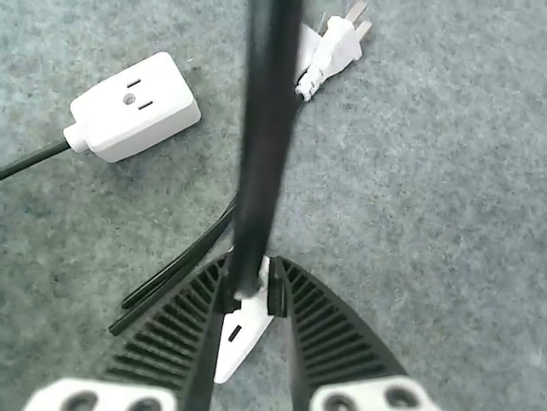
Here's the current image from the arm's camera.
What's the distance from my viewpoint to the white single outlet socket? 16.2 centimeters
how long is the white single outlet socket actually, not in the image 5.5 centimeters
